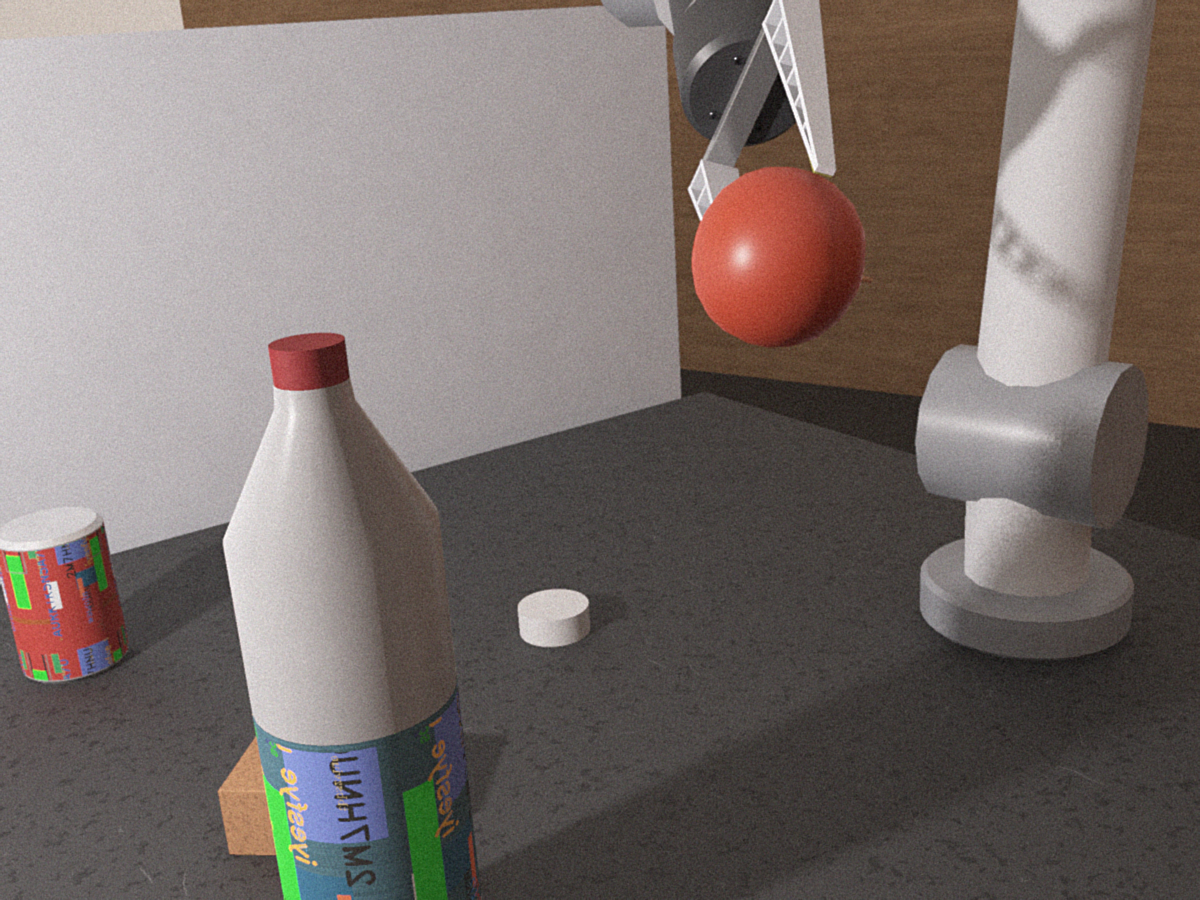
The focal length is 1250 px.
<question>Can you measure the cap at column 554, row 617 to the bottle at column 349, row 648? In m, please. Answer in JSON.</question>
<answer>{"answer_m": 0.416}</answer>
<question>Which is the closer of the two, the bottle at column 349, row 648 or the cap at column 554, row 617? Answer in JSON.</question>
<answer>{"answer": "bottle"}</answer>
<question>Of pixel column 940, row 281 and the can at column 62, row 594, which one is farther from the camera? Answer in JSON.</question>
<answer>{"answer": "pixel column 940, row 281"}</answer>
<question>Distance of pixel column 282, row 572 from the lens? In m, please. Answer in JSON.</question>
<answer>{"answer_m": 0.479}</answer>
